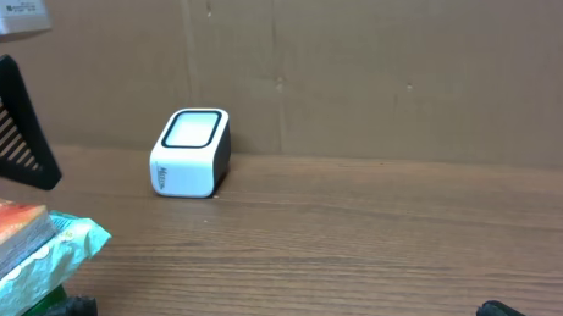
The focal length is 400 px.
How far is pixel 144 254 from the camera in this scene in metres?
0.421

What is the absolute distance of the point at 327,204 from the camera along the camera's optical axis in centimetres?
49.6

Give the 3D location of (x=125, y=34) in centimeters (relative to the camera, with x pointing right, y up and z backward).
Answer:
(-25.1, 19.8, -64.5)

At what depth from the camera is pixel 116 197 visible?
54.5 cm

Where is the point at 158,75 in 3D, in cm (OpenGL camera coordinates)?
(-20.2, 13.6, -65.8)

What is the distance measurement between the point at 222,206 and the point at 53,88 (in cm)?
44.3

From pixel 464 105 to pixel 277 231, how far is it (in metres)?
0.324

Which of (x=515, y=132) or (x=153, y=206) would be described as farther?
(x=515, y=132)

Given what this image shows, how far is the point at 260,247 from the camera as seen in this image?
0.421m

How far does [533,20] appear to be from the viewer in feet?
1.632

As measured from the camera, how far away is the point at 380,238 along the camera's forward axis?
1.389ft

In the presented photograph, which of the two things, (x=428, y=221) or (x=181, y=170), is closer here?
(x=428, y=221)

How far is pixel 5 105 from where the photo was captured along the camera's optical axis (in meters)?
0.222

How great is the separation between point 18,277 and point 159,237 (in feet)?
0.719

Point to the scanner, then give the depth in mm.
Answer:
(192, 155), 512 mm

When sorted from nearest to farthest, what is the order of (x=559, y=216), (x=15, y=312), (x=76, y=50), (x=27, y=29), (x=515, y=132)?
(x=15, y=312) < (x=27, y=29) < (x=559, y=216) < (x=515, y=132) < (x=76, y=50)

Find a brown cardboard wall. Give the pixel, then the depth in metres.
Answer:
[450, 55], 0.536 metres

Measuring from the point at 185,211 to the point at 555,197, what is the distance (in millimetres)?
461

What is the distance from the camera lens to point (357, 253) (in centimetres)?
40.3
